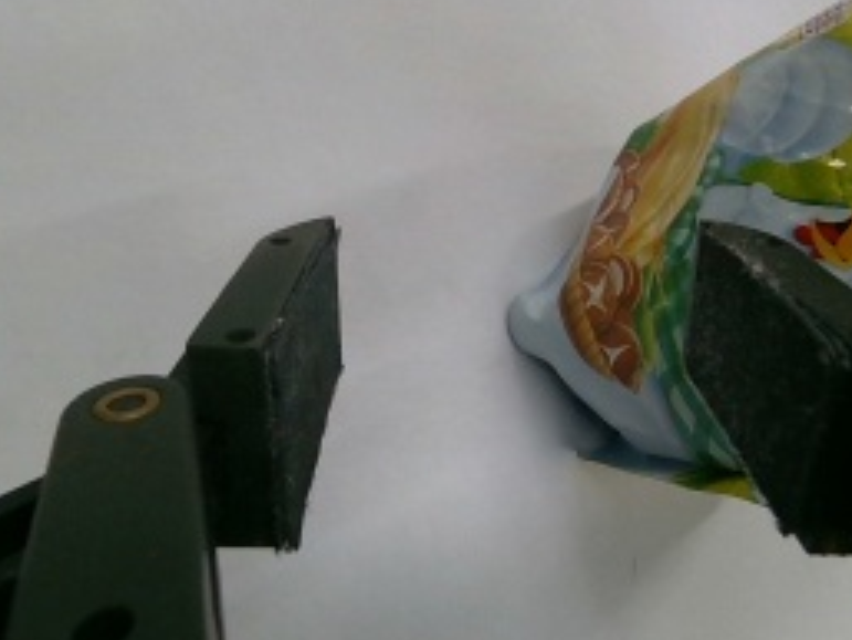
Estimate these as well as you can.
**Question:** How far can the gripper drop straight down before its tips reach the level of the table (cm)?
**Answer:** 5.3 cm.

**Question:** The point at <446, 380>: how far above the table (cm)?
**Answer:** 0.0 cm.

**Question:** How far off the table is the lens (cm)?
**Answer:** 14.6 cm.

